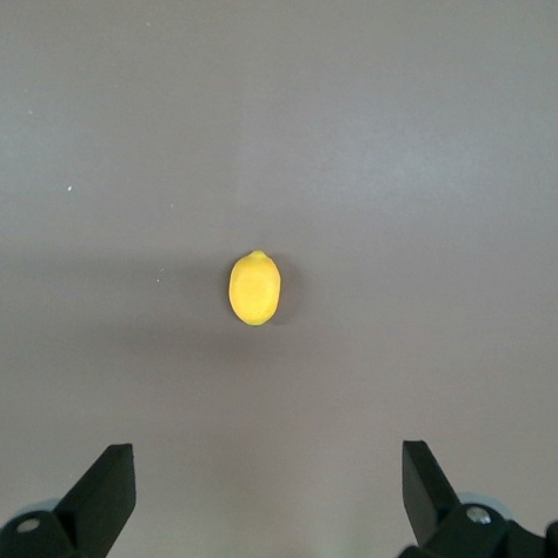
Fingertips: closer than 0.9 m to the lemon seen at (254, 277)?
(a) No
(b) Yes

(b) Yes

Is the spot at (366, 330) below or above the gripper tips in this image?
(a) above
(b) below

(a) above

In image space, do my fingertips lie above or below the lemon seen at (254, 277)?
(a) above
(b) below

(b) below

